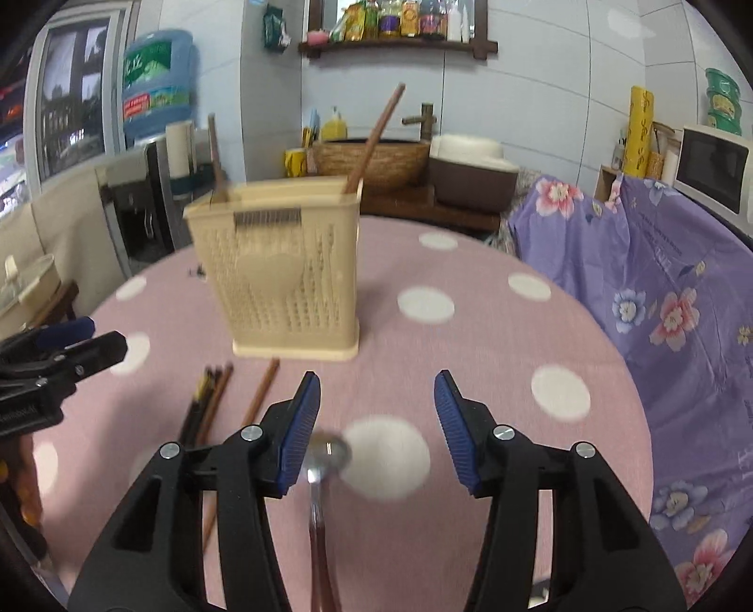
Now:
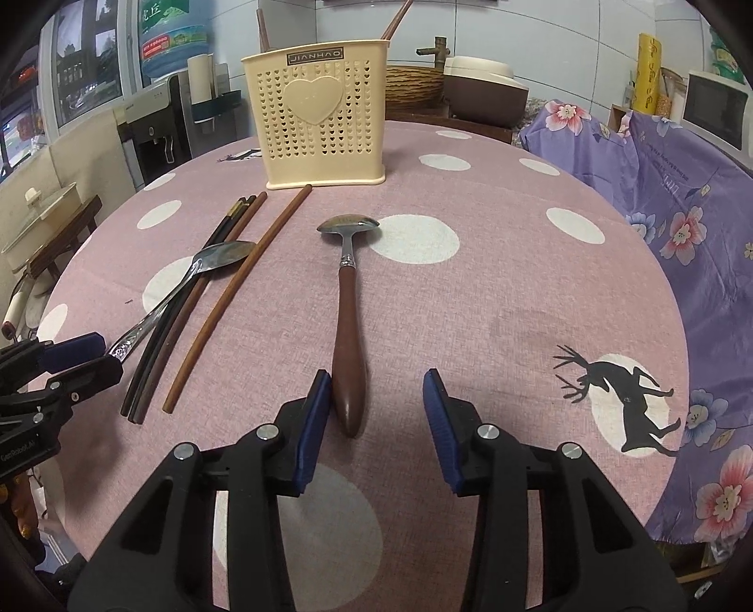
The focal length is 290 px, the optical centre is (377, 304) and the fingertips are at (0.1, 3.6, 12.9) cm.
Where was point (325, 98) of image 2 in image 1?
[284, 271]
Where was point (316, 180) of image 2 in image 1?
[284, 349]
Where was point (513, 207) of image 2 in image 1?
[493, 383]
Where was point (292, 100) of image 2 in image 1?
[248, 268]
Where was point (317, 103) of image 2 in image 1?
[276, 276]
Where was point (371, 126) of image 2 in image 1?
[338, 300]
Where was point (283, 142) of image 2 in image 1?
[242, 308]
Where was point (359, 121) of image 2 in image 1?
[325, 293]
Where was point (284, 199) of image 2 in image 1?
[251, 376]
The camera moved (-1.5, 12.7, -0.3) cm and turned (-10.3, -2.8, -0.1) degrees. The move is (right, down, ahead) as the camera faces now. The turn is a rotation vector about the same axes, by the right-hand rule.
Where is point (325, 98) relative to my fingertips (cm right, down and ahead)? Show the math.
Same point in image 1: (284, 271)
Lens distortion: too large to triangulate
Depth by eye ≈ 21.7 cm
Right of the camera ≈ -4.8 cm
Down from the camera ≈ -19.2 cm
Offset = (right, down, depth) - fingertips = (-4.8, -19.2, 21.7) - (0.1, 3.6, 12.9) = (-4.9, -22.8, 8.8) cm
If I closed now, would that point be between the fingertips? no
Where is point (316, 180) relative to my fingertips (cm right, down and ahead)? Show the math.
Same point in image 1: (284, 349)
Lens distortion: too large to triangulate
Depth by eye ≈ 28.7 cm
Right of the camera ≈ -6.5 cm
Down from the camera ≈ -13.4 cm
Offset = (right, down, depth) - fingertips = (-6.5, -13.4, 28.7) - (0.1, 3.6, 12.9) = (-6.6, -17.0, 15.8) cm
If I closed now, would that point be between the fingertips? no
